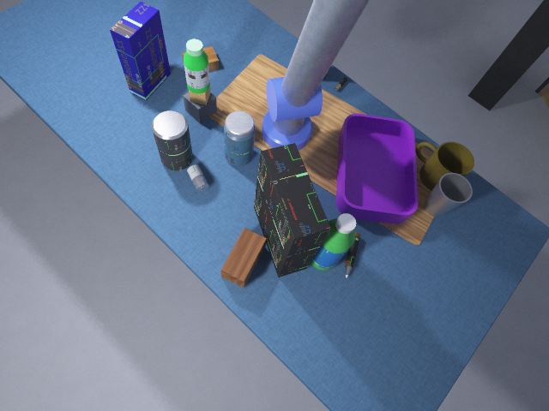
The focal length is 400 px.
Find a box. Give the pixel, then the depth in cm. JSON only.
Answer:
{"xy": [288, 210], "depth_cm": 59.3}

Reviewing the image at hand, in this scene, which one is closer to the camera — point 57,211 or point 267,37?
point 267,37

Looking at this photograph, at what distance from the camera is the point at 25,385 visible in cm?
127.9

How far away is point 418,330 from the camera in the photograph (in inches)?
29.47

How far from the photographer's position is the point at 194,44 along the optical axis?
738mm

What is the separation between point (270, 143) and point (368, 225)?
0.271 meters

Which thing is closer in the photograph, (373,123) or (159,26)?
(159,26)

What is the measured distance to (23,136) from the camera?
1657mm

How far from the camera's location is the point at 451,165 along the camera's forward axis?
35.19 inches

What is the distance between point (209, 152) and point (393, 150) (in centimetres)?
41.1

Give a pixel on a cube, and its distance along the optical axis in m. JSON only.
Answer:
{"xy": [201, 109], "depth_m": 0.855}

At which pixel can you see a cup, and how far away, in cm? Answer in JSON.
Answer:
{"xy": [453, 190], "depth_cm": 82.8}

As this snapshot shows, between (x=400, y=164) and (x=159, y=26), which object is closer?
(x=159, y=26)

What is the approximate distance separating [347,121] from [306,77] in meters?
0.257

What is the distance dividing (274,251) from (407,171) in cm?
36.0

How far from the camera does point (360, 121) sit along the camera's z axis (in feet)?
2.966

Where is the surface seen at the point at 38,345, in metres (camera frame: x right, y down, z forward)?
(-0.782, 0.464, 1.332)

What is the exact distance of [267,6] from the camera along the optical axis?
6.991 ft

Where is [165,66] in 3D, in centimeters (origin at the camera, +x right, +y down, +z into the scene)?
(-24.7, -31.4, 90.8)

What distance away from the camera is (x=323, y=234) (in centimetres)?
60.3
